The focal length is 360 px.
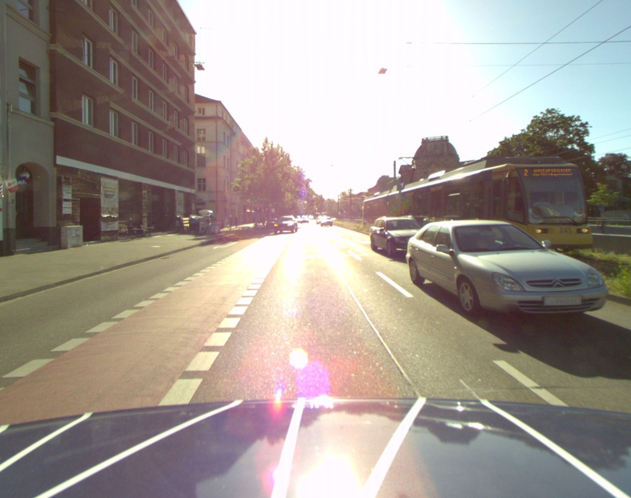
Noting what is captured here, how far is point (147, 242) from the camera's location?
2161 centimetres

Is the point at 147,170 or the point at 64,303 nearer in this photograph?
the point at 64,303

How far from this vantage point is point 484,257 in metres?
6.84

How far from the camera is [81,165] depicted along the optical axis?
1740cm

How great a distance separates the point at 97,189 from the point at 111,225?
94.1 inches

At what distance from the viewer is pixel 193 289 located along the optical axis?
8.68 metres

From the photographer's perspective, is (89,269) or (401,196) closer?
(89,269)

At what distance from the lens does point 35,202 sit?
50.6 ft

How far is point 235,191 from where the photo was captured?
54059 mm

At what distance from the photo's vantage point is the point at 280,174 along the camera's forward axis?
49392 millimetres

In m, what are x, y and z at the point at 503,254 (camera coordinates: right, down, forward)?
(3.48, 0.07, 6.77)

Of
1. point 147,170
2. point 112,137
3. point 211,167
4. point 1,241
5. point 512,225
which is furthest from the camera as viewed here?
point 211,167

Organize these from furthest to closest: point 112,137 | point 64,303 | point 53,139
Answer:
point 112,137 → point 53,139 → point 64,303

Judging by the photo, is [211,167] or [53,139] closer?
[53,139]

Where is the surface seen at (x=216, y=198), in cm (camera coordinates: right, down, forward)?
(-1378, -700, 4803)

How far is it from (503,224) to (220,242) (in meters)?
17.6

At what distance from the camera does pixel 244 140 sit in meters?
66.3

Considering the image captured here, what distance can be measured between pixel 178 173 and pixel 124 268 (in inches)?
824

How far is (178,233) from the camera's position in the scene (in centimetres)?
3117

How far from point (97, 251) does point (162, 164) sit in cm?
1297

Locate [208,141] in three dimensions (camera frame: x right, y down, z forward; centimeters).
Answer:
(-1476, -1479, 4720)

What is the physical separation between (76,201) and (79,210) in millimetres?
512

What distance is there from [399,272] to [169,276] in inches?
270
